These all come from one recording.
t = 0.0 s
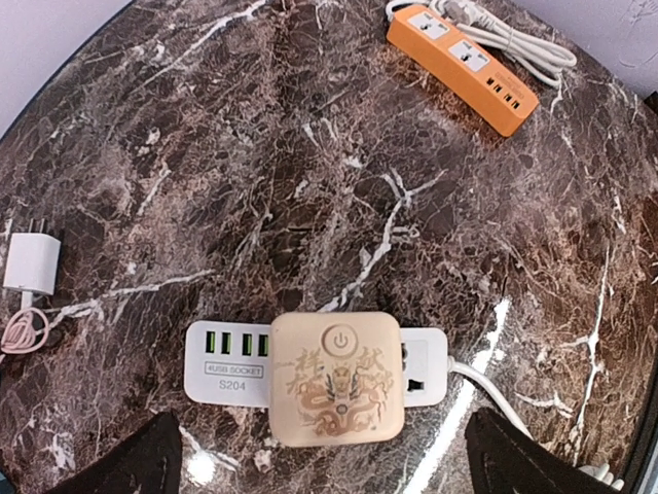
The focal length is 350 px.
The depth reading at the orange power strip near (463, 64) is 27.0 centimeters.
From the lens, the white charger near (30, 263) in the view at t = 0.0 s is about 19.5 centimeters away.
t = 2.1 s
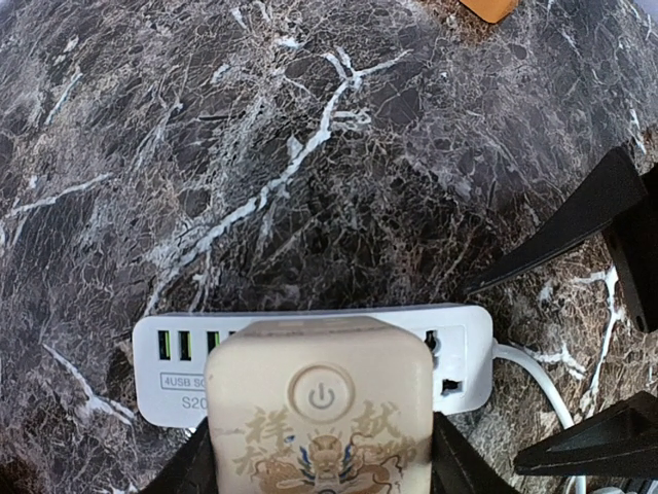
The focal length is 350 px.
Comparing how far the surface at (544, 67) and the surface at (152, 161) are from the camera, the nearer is the surface at (152, 161).
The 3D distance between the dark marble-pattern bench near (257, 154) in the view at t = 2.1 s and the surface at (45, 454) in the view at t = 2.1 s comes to 22.4 centimeters.
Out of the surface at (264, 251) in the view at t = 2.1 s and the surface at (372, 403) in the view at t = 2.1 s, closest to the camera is the surface at (372, 403) in the view at t = 2.1 s.
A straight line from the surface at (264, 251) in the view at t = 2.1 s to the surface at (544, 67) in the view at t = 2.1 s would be 24.5 centimeters long.
